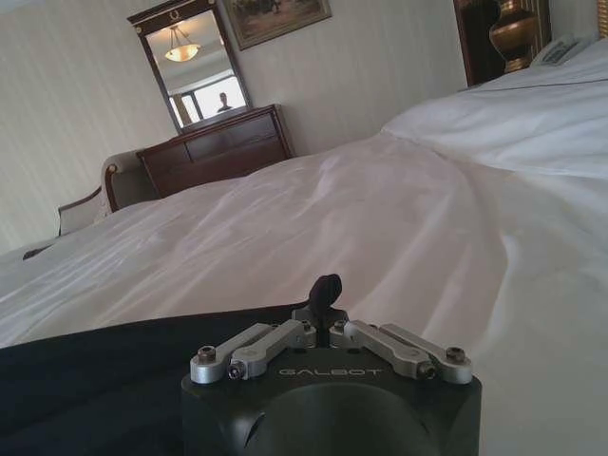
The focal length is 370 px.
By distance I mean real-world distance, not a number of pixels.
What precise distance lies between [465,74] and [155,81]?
8.625 feet

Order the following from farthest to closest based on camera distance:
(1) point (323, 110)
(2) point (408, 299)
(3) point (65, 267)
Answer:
(1) point (323, 110), (3) point (65, 267), (2) point (408, 299)

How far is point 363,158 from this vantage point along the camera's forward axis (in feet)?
2.791

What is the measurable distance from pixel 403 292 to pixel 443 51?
10.934 feet

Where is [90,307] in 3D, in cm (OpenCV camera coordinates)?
(-28.6, 10.4, 50.5)

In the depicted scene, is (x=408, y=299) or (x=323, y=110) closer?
(x=408, y=299)

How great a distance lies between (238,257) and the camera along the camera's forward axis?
19.23 inches

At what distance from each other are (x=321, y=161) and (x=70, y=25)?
3191mm

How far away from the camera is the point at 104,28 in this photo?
3088 millimetres

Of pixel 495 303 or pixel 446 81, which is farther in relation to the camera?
pixel 446 81

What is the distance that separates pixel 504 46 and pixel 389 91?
4.452 feet

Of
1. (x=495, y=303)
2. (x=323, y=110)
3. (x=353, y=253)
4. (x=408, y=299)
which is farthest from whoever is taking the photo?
(x=323, y=110)

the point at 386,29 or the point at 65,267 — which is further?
the point at 386,29

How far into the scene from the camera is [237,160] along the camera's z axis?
9.551 ft

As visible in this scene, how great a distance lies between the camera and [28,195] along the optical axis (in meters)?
3.569

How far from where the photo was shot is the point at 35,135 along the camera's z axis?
11.112 feet

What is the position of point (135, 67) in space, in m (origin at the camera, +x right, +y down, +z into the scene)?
(-1.414, -1.407, 3.176)

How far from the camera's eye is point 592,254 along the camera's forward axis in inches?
10.70

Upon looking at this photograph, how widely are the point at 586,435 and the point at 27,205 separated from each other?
444.4 centimetres

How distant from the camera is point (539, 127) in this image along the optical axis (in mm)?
498

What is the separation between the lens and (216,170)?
115.78 inches

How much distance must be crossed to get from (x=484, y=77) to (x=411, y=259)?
3.171 m

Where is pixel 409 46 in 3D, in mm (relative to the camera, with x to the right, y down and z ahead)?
(910, -1530, 3050)
